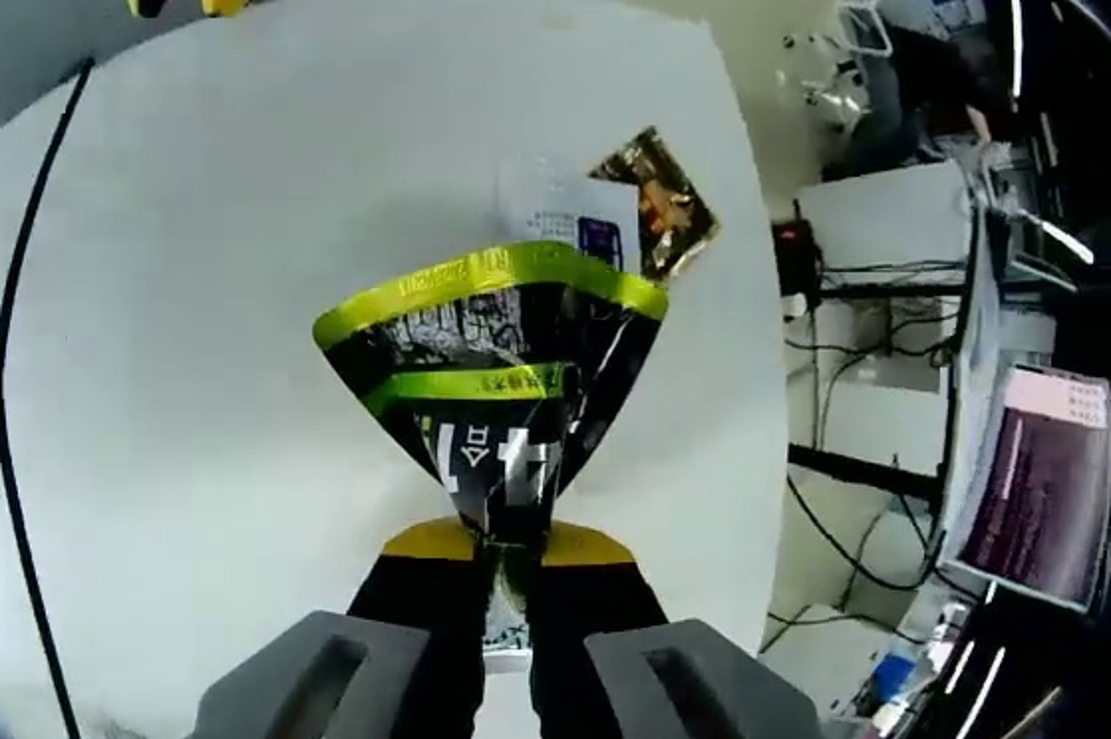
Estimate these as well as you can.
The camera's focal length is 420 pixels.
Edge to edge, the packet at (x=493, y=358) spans three inches.
